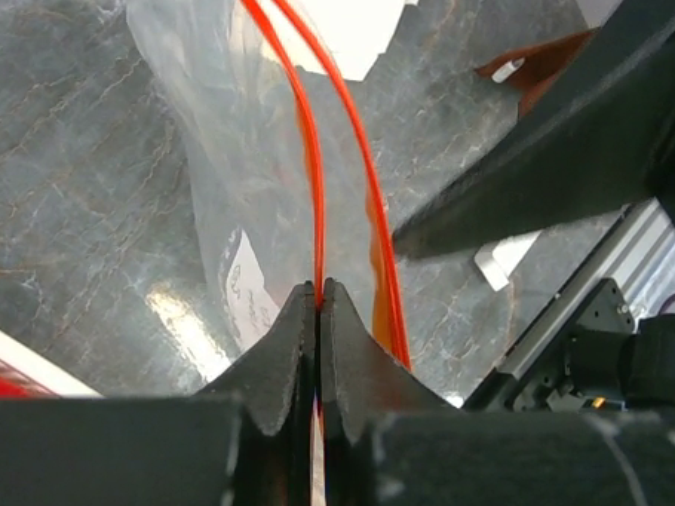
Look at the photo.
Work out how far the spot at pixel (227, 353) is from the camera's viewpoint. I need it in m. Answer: 0.395 m
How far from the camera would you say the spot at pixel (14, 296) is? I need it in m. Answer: 0.327 m
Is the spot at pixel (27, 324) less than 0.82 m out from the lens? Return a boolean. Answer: true
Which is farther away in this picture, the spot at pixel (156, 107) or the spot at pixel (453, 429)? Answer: the spot at pixel (156, 107)
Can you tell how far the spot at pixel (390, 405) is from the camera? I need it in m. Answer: 0.077 m
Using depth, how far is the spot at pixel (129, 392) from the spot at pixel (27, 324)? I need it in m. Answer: 0.073 m
